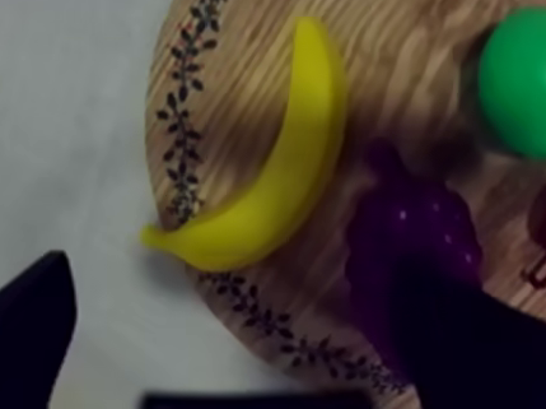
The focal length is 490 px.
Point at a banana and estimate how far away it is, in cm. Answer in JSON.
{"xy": [289, 158], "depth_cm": 24.3}
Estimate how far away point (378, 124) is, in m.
0.261
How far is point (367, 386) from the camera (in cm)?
27.4
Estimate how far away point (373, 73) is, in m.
0.258
